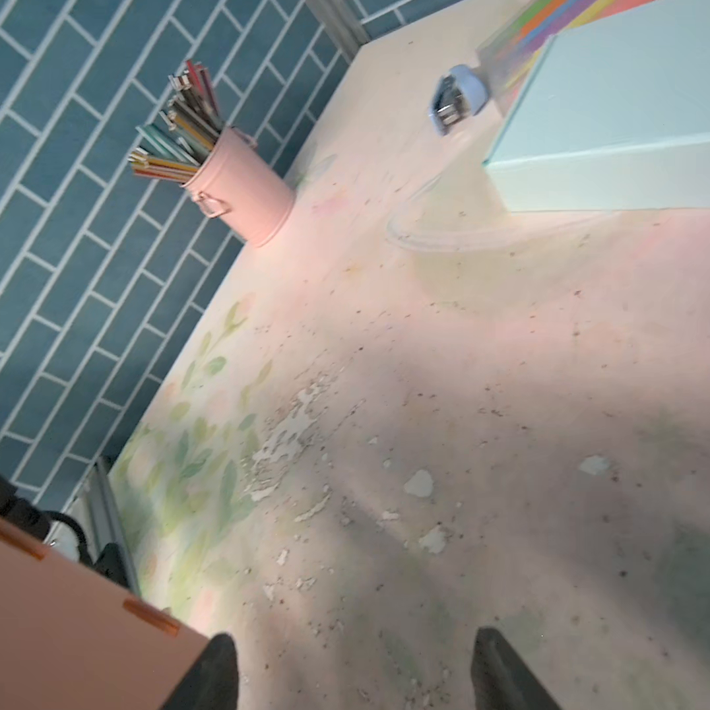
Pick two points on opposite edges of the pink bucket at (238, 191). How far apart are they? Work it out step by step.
Physical span ≈ 9.5 cm
Edge pixels: (211, 217), (268, 165)
Span in the image = √((268 − 211)² + (217 − 165)²) = 77 px
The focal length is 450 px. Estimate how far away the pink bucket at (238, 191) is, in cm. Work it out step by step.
Depth = focal length × physical span ÷ span in the image = 450 × 9.5 ÷ 77 = 55.5 cm
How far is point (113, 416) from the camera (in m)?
0.70
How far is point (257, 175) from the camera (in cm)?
56.4
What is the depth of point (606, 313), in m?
0.25
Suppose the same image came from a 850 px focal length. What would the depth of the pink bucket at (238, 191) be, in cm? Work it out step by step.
Depth = focal length × physical span ÷ span in the image = 850 × 9.5 ÷ 77 = 104.9 cm
